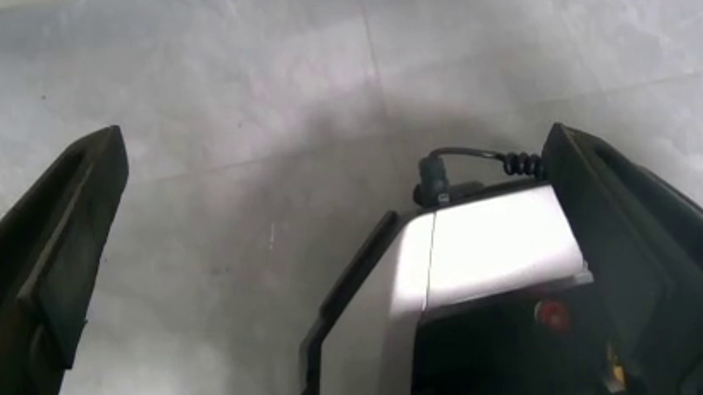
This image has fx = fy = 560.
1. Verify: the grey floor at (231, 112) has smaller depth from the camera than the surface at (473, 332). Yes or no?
no
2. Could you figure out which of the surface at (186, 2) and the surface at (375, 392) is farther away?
the surface at (186, 2)
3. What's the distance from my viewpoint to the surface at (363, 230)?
~77.5 centimeters
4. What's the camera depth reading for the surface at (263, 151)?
~74.8 centimeters
